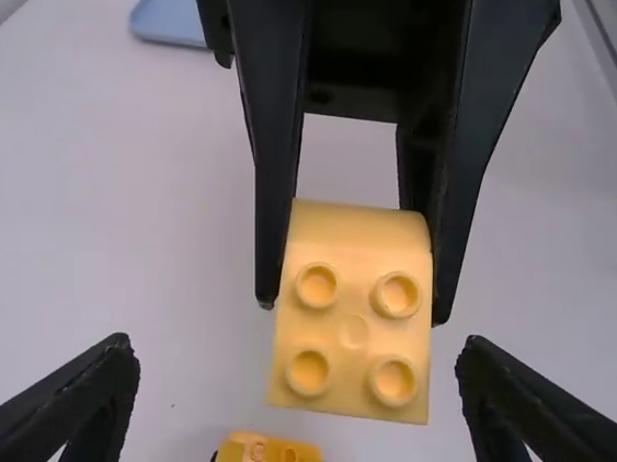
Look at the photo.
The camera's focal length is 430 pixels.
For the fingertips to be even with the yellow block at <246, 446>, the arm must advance 7.1 centimetres.
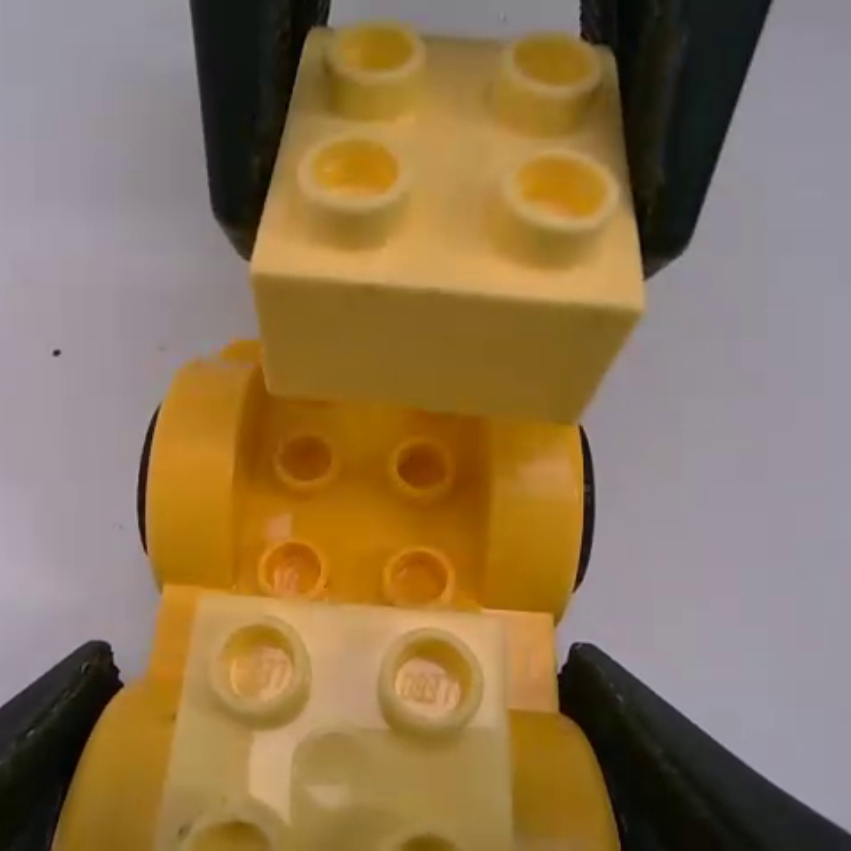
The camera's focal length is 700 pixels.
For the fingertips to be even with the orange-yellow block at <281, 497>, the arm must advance 1.1 centimetres.
